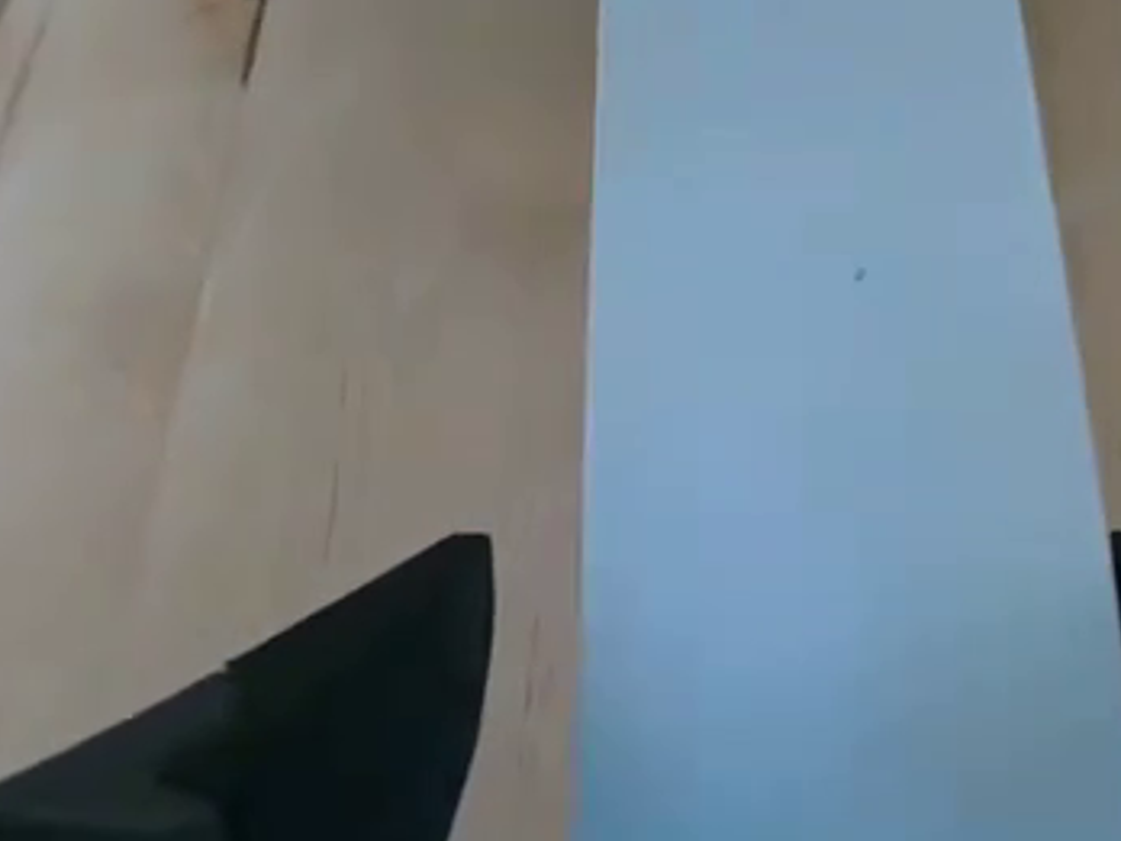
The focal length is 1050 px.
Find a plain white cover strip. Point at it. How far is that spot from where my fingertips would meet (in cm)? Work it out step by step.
Where the fingertips would meet: at (797, 604), depth ≈ 10.9 cm
Plain white cover strip: at (861, 823), depth ≈ 8.6 cm
Ahead = object depth − fingertip depth = 8.6 − 10.9 = -2.3 cm
Right of the fingertips ≈ 0.3 cm
Down from the fingertips ≈ 1.4 cm
Distance = √(ahead² + right² + down²) = √((-2.3)² + 0.3² + 1.4²) = 2.7 cm
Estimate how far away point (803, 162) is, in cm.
11.2
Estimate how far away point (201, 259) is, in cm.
17.8
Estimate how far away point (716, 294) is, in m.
0.107
